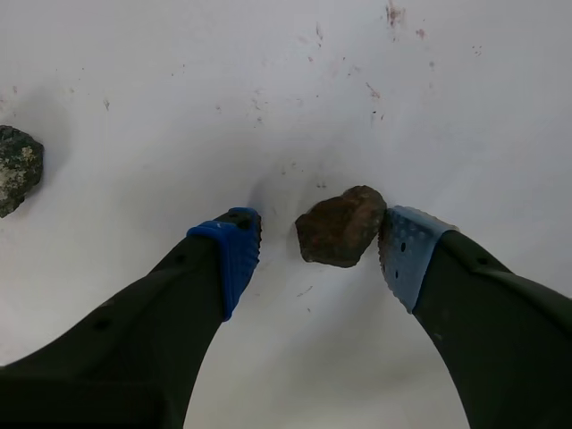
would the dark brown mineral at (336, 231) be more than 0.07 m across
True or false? False.
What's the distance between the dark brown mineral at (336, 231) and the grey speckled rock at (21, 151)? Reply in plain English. Roughly 0.092 m.
